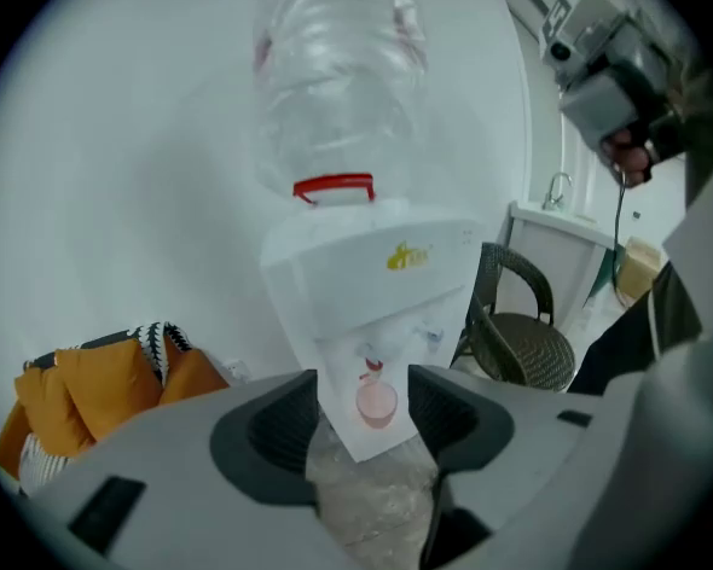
Question: In this picture, how far from the camera is the surface at (433,281)? I need it in centimeters.
Answer: 22.7

Question: Distance of the cup from the lens? I need it in centimeters.
Answer: 36.4

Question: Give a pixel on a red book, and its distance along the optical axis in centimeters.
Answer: not in view

Question: What is the true 3D distance from the surface at (345,272) to the surface at (229,202)? I need it in centimeters.
Answer: 38.4

Question: Give a pixel on a red tap, and its distance along the optical axis in centimeters.
Answer: (371,365), 31.0 cm

